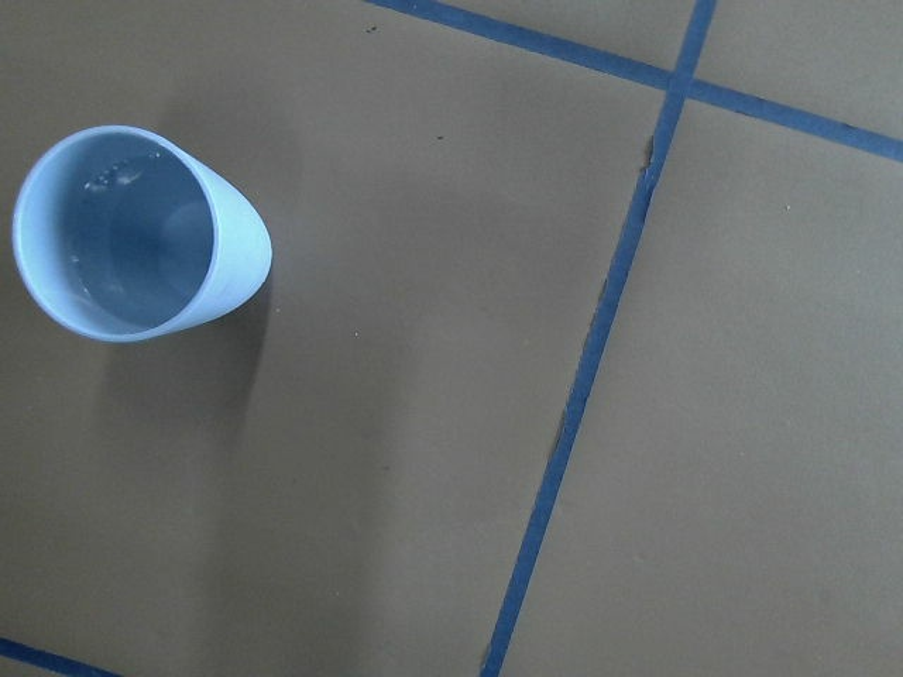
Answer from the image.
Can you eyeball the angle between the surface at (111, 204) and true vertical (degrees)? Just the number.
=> 4
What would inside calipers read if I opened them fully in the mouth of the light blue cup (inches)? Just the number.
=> 2.9
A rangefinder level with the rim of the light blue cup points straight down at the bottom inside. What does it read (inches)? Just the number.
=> 3.5
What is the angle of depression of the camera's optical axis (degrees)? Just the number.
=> 86
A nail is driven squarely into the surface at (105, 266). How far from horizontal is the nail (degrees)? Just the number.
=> 4
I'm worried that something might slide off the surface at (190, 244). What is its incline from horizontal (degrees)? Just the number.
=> 15
